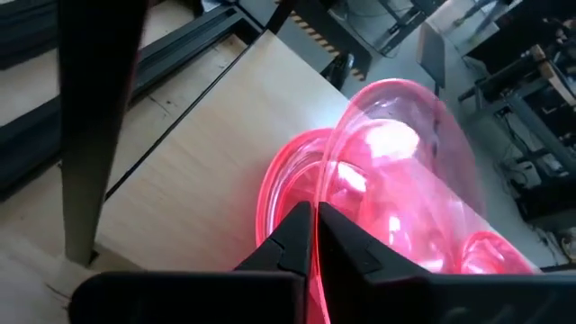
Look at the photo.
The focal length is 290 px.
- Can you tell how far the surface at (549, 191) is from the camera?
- 302.5 cm
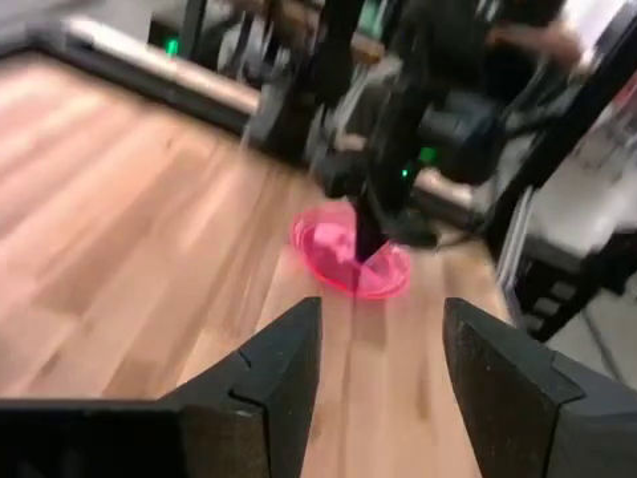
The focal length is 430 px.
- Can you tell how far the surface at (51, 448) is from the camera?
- 3.6 cm
